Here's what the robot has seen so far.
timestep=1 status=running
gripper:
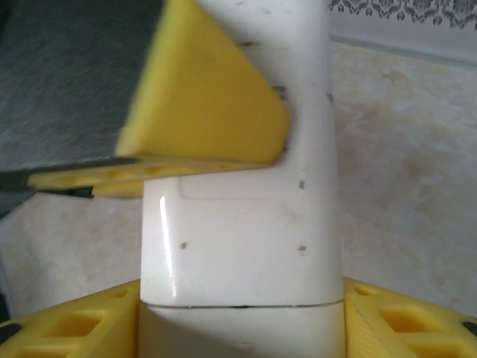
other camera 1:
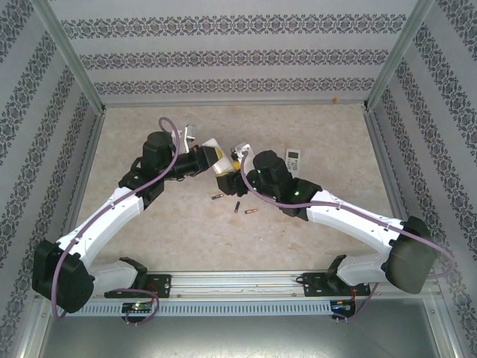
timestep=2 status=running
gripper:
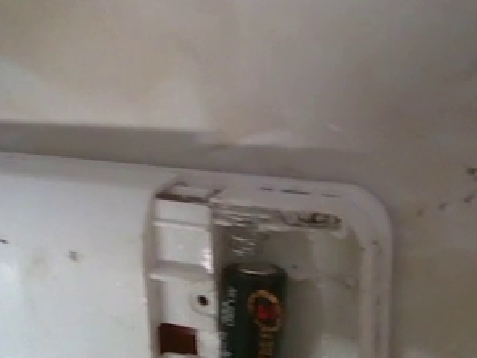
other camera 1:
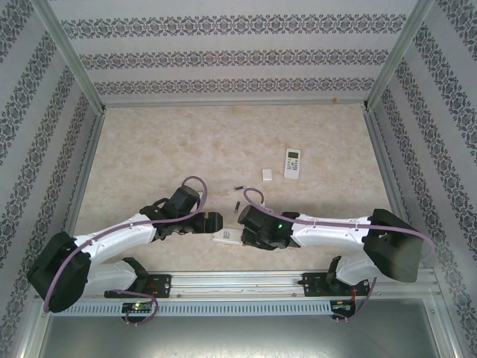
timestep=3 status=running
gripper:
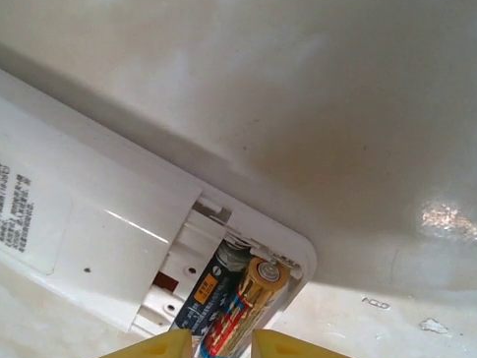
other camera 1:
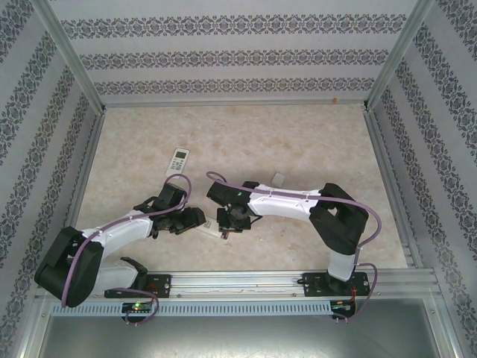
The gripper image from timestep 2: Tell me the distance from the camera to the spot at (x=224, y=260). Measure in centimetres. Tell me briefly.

I'd say 10.2 centimeters.

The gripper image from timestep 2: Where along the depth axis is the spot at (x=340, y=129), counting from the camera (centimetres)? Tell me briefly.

I'd say 10.0 centimeters.

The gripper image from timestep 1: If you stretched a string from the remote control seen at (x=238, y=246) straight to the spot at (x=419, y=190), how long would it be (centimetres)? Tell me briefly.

Around 34.9 centimeters.

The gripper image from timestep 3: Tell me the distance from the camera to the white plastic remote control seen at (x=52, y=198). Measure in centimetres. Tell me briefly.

That's 9.4 centimeters.

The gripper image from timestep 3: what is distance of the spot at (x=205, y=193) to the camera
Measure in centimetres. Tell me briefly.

Roughly 9.9 centimeters.

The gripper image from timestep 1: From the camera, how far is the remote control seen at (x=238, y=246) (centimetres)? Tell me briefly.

Depth: 7.3 centimeters.

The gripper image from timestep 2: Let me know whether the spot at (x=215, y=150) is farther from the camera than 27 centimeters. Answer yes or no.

no

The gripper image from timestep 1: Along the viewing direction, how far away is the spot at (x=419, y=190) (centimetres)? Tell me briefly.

It's roughly 34.7 centimeters from the lens.

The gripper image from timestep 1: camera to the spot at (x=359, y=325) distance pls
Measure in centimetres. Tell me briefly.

7.0 centimeters from the camera.

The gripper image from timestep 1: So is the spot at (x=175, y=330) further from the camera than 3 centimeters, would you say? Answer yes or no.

yes

